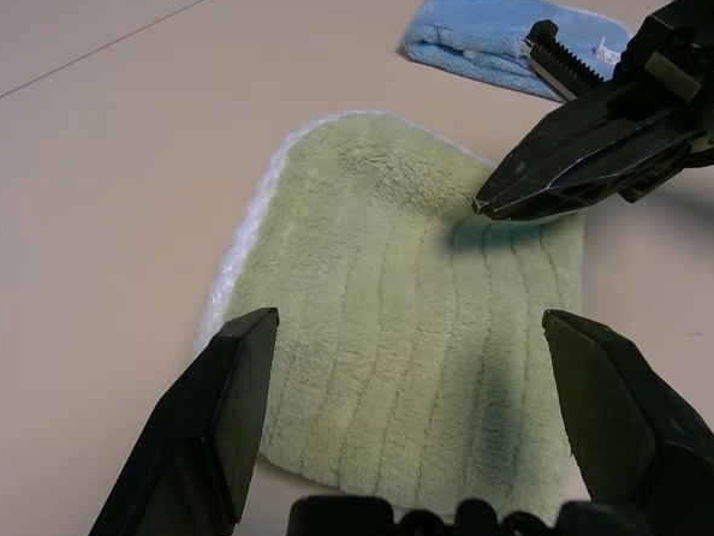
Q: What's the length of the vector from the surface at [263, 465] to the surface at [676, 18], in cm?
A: About 19.8 cm.
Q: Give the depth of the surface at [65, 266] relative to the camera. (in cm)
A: About 22.0 cm.
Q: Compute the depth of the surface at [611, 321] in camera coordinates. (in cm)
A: About 22.2 cm.
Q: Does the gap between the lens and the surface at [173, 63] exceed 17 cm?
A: Yes.
